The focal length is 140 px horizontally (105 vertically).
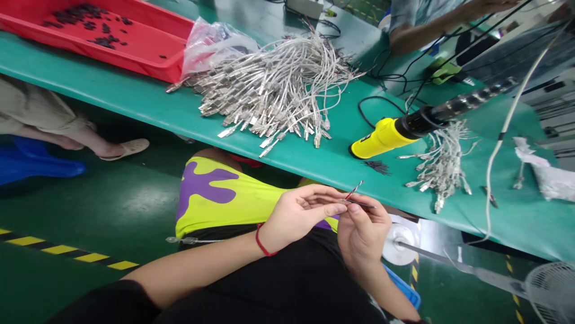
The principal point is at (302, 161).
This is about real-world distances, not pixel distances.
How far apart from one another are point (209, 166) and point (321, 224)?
384mm

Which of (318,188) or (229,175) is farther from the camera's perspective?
(229,175)

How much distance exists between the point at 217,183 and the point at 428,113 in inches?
20.07

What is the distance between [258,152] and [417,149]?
1.856 feet

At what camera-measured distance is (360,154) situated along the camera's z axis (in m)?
0.397

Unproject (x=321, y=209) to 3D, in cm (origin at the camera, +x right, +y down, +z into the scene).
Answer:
(2.6, 8.8, 19.6)

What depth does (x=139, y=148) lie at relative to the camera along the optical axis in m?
0.921

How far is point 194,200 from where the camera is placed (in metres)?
0.356

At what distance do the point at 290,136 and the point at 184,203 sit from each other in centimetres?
36.3

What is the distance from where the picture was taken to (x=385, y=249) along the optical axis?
1118mm

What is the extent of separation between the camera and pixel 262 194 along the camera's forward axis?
0.389 m

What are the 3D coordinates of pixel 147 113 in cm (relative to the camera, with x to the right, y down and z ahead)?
(-36.2, -14.9, 33.1)

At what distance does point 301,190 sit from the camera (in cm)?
20.5

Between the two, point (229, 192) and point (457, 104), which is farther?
point (229, 192)

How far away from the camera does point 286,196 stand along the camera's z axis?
208 millimetres

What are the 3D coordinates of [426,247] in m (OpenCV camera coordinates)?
(1.099, 1.000, 1.250)

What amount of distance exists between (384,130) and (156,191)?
1.308 m

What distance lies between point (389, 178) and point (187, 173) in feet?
1.987

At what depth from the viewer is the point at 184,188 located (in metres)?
0.388

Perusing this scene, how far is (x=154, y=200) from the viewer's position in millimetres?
894

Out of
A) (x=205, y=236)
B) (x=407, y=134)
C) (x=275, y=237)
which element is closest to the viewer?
(x=275, y=237)

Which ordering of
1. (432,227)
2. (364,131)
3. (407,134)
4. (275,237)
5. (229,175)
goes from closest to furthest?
(275,237) < (407,134) < (229,175) < (364,131) < (432,227)
